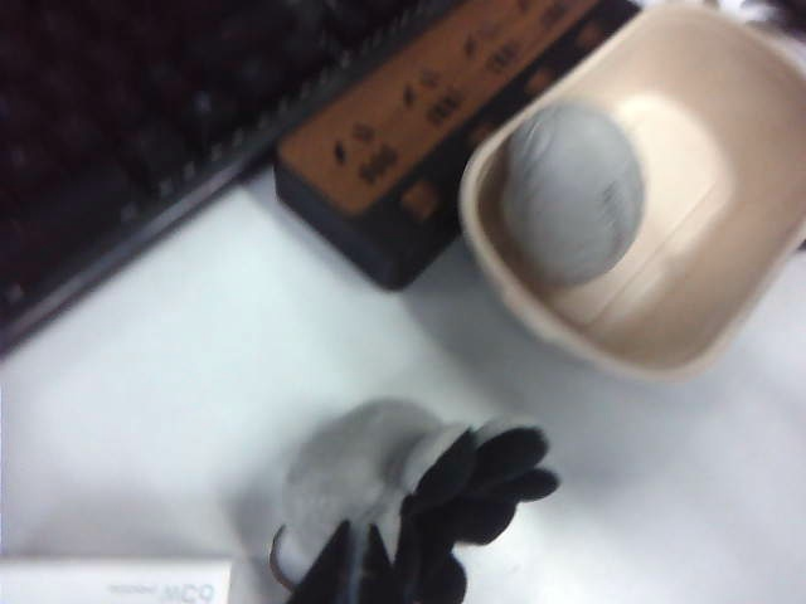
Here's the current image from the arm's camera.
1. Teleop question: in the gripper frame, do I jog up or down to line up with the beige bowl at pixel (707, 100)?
up
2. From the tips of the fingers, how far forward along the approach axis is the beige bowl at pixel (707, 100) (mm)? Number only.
240
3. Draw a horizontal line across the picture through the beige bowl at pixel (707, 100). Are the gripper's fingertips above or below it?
below
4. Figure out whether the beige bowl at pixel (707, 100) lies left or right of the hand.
right
